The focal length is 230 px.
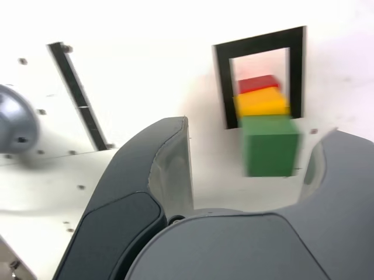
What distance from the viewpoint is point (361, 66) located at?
0.25 metres

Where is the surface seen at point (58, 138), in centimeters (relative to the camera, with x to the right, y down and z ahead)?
(-18.5, -0.3, 32.9)

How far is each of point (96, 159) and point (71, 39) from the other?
0.17m

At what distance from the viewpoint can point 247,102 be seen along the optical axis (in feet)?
0.70

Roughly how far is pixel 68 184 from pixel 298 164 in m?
0.35

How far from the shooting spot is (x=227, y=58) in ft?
0.85

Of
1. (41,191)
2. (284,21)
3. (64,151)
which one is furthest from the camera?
(41,191)

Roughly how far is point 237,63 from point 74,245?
0.811 feet

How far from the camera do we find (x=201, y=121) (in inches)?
11.75

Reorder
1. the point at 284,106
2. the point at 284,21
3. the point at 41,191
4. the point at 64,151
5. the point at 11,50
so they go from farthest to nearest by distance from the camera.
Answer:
the point at 41,191 > the point at 64,151 > the point at 11,50 > the point at 284,21 > the point at 284,106

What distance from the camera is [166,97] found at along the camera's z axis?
286mm

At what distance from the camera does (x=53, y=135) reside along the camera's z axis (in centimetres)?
32.7

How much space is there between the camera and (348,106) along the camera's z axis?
10.76 inches

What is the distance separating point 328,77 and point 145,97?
0.22 meters

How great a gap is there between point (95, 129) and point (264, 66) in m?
0.23

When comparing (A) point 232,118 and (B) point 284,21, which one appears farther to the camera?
(A) point 232,118

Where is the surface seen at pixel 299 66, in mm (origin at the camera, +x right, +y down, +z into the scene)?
(129, -84, 256)

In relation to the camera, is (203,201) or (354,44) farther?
(203,201)

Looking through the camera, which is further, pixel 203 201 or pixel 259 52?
pixel 203 201

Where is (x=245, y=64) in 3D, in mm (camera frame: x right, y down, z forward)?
(68, -87, 260)

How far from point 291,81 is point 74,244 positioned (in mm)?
273

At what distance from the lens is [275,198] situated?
0.35m

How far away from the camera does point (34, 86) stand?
0.29 m
